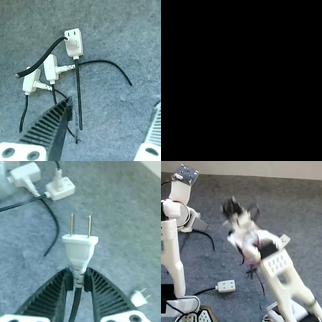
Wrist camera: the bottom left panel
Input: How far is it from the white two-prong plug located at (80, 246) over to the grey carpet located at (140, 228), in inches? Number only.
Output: 8.9
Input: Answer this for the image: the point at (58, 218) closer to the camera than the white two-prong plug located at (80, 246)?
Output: no
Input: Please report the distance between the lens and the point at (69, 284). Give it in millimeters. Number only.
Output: 115
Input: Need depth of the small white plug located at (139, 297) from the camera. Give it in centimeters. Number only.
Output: 24.2
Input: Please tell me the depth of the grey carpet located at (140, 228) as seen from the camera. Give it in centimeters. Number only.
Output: 30.0
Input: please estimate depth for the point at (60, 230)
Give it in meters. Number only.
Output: 0.275
